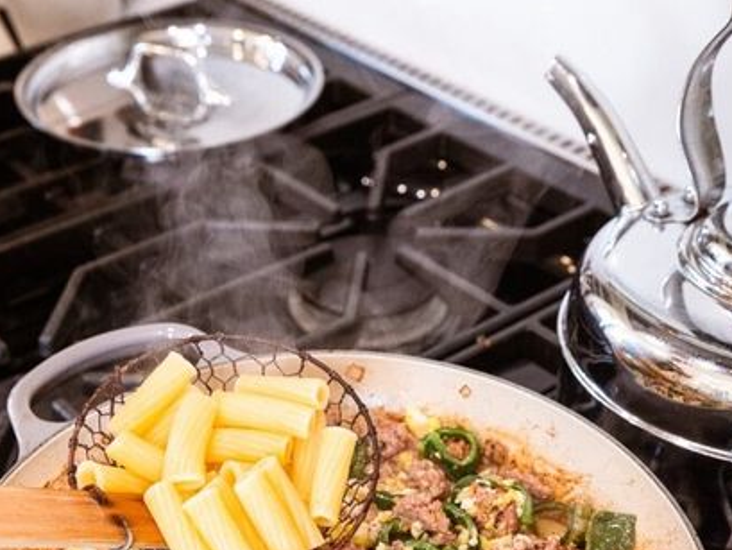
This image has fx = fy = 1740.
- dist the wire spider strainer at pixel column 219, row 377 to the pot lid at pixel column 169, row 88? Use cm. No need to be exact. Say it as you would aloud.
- Thirty-six centimetres
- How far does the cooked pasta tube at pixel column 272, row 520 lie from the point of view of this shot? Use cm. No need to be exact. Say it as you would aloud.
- Seventy centimetres
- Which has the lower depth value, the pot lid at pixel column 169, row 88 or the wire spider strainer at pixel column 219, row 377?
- The wire spider strainer
